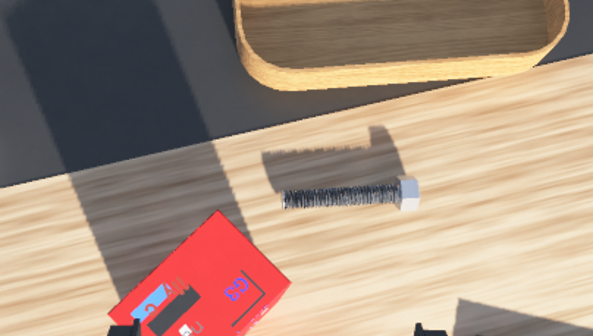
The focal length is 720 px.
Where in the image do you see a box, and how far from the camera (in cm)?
[201, 300], 32.4 cm

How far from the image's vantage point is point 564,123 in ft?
1.52

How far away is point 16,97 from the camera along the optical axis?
43.3 cm

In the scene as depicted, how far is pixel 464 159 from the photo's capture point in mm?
449

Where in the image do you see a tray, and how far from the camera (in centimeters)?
[367, 13], 46.7 centimeters

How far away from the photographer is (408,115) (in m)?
0.45

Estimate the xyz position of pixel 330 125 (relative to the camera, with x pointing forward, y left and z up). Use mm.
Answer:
(447, -21, 26)

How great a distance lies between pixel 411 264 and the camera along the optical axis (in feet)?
1.40

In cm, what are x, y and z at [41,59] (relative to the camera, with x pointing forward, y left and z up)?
(44.2, 15.7, 6.7)

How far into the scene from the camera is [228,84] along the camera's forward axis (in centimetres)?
44.9

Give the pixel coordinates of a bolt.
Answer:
(358, 195)

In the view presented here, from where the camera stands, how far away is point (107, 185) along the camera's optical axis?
42.3cm

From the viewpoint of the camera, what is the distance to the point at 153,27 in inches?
17.90
